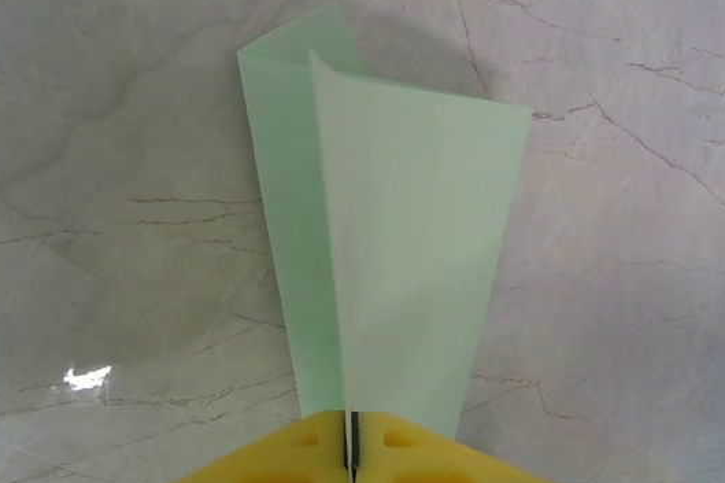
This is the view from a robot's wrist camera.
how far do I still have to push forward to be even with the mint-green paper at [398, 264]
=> 0.046m
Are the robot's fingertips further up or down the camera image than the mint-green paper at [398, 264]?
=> down
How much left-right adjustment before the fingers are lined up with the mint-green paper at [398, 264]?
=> right 0.011m
